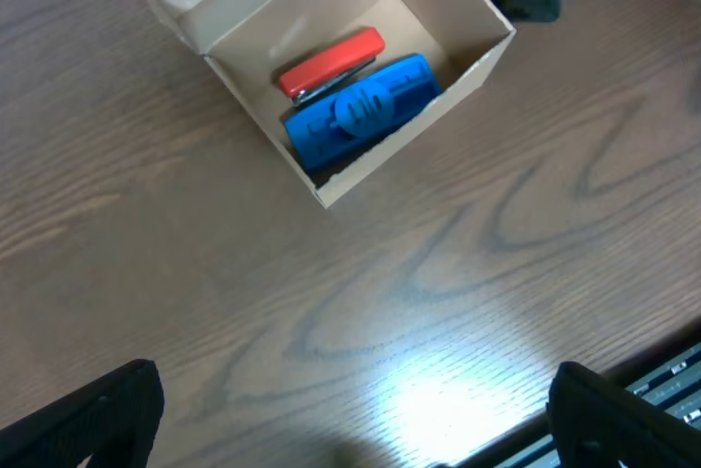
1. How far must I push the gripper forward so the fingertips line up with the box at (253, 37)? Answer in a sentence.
Measured along the approach axis, the fingertips are short of the box by 31.6 cm.
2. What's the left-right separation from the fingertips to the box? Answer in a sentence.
Centering the tool tip on the box calls for a sideways translation of 8.1 cm left.
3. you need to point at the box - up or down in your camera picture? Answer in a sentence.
Aiming the end effector at the box requires, in the camera image, a move up.
